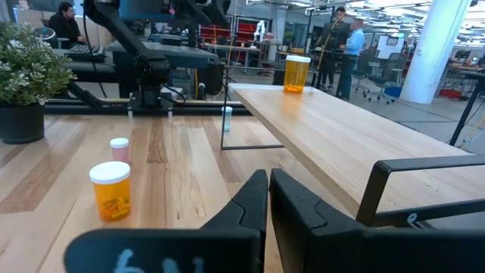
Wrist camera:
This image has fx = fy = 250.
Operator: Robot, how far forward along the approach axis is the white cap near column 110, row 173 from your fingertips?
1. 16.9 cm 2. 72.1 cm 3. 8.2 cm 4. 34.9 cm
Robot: 1
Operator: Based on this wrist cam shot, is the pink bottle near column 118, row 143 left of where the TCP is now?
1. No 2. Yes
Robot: 2
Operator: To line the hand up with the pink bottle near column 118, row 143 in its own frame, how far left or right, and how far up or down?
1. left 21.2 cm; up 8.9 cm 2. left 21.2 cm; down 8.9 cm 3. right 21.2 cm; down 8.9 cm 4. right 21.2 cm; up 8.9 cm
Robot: 2
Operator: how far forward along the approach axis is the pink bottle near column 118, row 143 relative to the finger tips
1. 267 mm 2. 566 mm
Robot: 1
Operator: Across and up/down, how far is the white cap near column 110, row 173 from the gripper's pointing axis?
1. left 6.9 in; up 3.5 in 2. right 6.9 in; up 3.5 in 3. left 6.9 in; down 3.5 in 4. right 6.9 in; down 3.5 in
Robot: 3
